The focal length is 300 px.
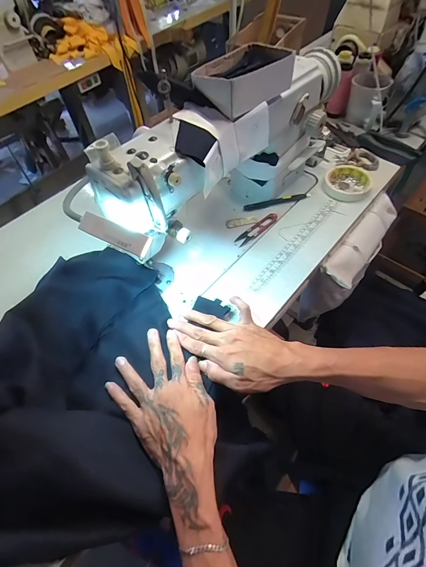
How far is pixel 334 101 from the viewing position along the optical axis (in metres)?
0.768

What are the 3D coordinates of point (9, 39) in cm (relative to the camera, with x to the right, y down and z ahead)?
(-69.0, -83.0, 102.4)

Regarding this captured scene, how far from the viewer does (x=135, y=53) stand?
1.190 m

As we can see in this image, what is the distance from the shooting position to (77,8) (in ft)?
3.913

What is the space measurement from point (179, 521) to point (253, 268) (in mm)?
395

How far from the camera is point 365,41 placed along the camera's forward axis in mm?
846

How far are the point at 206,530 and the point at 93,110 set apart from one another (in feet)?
7.653

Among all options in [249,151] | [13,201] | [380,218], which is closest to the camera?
[249,151]

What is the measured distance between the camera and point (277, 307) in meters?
0.588

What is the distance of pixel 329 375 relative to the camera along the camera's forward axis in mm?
383

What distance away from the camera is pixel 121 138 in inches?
88.29

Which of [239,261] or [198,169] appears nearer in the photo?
[198,169]

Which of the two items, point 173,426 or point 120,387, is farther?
point 120,387

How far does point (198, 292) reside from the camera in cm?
50.7

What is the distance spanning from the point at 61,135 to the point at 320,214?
226.8cm

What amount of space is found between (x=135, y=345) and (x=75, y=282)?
15.5 centimetres

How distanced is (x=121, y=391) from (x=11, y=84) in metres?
1.166

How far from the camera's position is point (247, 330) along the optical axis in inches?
16.86

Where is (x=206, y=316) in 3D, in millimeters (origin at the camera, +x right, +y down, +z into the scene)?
(-10, 49, 449)

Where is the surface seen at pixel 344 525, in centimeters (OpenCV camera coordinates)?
(20.1, 37.2, 46.3)

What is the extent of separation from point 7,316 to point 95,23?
1.302 meters

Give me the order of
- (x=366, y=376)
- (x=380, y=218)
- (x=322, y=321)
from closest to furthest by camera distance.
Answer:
(x=366, y=376)
(x=380, y=218)
(x=322, y=321)
